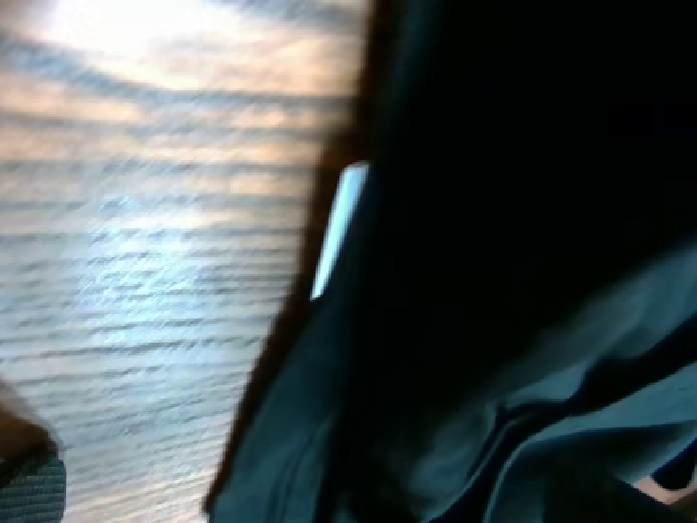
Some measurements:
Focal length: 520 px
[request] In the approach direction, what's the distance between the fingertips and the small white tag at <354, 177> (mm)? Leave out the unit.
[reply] 17
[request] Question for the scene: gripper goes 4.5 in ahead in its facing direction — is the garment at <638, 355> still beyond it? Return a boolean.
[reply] False
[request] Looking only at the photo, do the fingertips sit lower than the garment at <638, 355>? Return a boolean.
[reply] True
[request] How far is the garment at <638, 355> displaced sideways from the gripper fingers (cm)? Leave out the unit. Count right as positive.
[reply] 9
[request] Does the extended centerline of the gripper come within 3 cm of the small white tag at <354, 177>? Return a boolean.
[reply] False
